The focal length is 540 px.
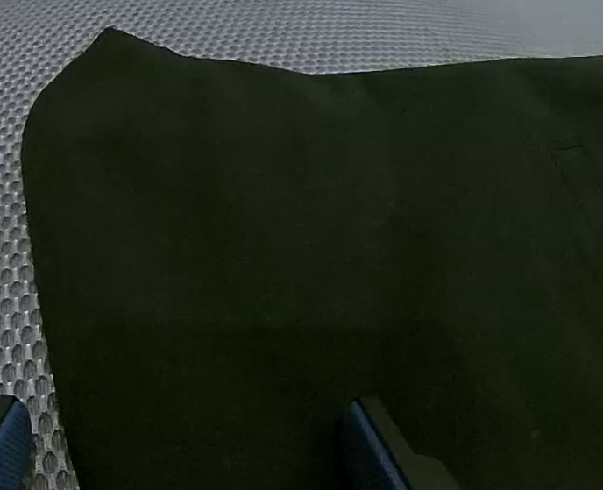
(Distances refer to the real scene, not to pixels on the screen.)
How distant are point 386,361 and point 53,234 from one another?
0.093 m

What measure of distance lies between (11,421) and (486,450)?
0.108 meters

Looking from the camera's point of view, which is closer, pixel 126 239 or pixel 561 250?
pixel 126 239

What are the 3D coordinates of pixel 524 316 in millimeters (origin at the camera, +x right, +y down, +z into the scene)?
(65, 20, 144)

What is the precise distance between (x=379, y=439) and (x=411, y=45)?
23.4cm

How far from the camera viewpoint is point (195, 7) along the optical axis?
25.9 centimetres

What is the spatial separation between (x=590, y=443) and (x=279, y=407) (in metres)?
0.088

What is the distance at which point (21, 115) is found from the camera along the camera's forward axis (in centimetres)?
18.6

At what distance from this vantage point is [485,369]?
0.431ft

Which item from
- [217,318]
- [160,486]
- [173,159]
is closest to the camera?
[160,486]

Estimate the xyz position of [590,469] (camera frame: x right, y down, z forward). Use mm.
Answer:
(80, 57, 120)

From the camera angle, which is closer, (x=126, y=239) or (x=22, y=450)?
(x=22, y=450)

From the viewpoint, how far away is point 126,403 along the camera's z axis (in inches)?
4.26

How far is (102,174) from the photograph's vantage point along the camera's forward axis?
14.2 cm

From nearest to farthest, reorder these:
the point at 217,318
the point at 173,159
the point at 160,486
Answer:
the point at 160,486
the point at 217,318
the point at 173,159

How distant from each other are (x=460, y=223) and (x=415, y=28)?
17.8 cm

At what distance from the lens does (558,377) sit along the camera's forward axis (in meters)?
0.136

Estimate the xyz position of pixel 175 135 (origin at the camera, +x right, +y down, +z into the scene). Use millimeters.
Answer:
(-37, -33, 155)

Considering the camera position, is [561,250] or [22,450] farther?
[561,250]

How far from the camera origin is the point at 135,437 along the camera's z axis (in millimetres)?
105

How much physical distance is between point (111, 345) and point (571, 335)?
127 millimetres

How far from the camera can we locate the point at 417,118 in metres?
0.182

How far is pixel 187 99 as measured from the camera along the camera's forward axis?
0.540 ft
